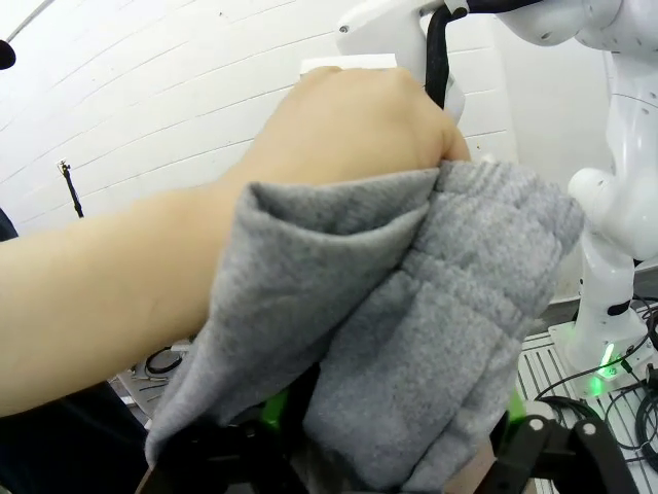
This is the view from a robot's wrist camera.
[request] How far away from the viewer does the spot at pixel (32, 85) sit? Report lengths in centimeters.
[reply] Looks like 163.8 cm.
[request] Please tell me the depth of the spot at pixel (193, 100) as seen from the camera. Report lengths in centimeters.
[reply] Roughly 163.1 cm.
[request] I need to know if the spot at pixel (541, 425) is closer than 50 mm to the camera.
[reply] No
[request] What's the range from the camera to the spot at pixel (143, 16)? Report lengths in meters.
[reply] Roughly 1.447 m.
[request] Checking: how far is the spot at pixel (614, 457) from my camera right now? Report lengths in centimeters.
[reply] Somewhere near 6.3 cm.
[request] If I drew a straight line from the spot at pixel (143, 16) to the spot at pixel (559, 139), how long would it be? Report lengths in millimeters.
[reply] Looks like 2102 mm.
